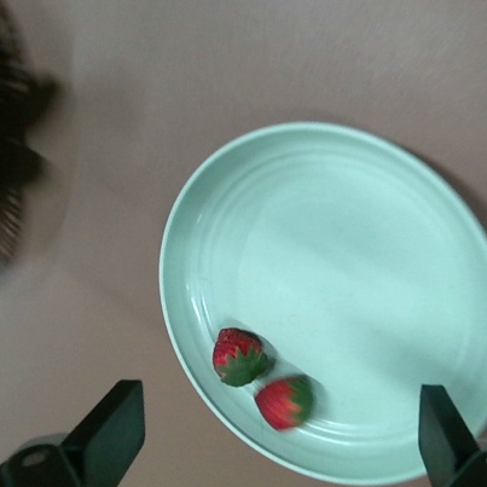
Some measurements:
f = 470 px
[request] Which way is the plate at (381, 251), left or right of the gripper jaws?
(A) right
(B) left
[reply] A
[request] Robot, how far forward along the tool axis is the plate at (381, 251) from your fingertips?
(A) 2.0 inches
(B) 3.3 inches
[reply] B
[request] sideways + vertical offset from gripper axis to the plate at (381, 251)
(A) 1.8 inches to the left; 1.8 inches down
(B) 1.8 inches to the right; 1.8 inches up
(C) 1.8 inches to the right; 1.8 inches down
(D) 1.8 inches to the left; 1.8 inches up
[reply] B
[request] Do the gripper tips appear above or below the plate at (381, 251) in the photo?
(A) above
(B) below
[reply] B
